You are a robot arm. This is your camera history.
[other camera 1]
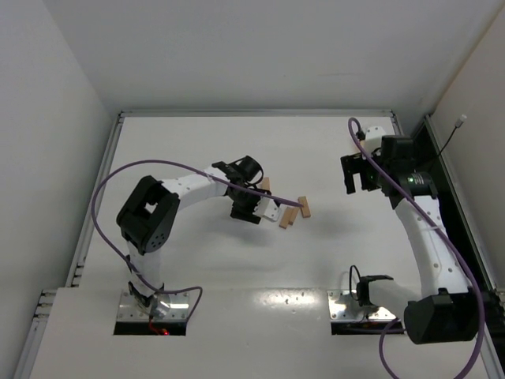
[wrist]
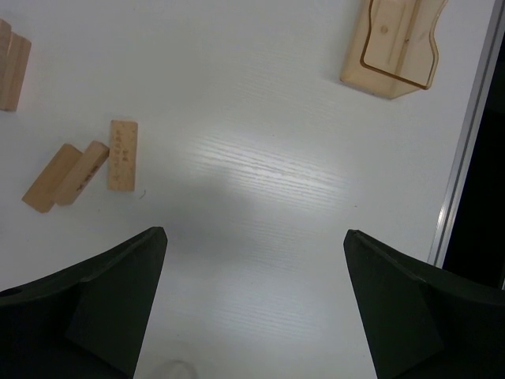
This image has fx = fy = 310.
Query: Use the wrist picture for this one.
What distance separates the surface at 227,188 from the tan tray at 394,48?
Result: 26.3 centimeters
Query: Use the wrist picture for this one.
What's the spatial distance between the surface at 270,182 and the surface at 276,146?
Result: Around 4.1 centimeters.
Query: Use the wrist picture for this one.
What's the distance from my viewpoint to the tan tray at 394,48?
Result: Its depth is about 37.1 centimeters.
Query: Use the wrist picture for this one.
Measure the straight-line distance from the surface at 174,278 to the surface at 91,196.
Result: I'd say 12.9 centimeters.
